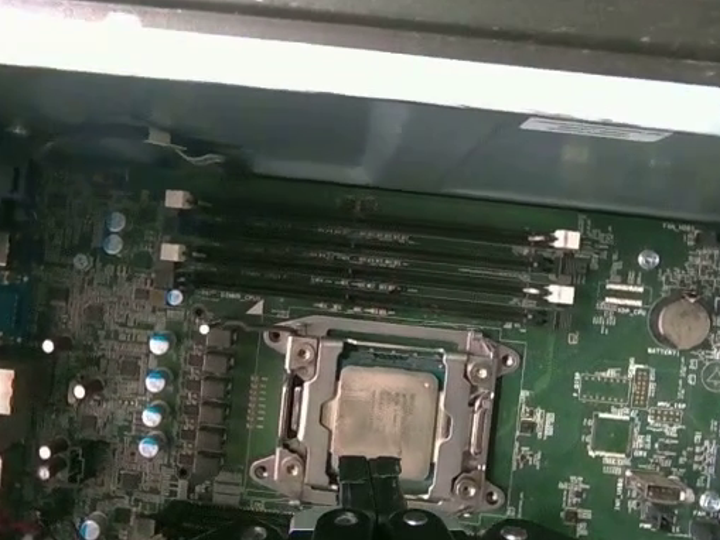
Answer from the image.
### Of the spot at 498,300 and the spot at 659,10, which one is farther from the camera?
The spot at 498,300 sits farther back.

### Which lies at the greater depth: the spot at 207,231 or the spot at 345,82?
The spot at 207,231 is further.

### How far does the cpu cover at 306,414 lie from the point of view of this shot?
It's about 220 millimetres away.

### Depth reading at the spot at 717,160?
Depth: 140 millimetres.

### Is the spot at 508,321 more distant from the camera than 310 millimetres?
no

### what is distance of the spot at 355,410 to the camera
Its depth is about 220 millimetres.

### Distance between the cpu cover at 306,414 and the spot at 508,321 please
About 88 millimetres.

